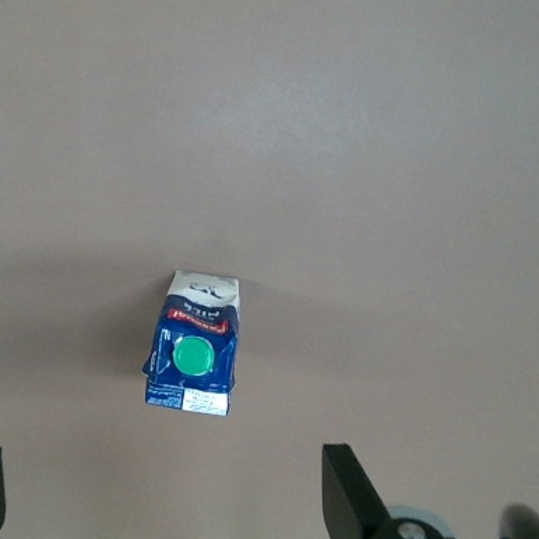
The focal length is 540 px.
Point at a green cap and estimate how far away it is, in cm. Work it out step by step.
Position in the image: (193, 352)
Opposite edges: (173, 356), (214, 356)
Size in the image = 214 - 173 = 41 px
Real size: about 3.3 cm
Distance = focal length * real size / size in the image = 540 * 3.3 / 41 = 43.5 cm
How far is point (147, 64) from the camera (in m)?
0.610
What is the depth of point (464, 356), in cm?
65.3
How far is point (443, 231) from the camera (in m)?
0.631
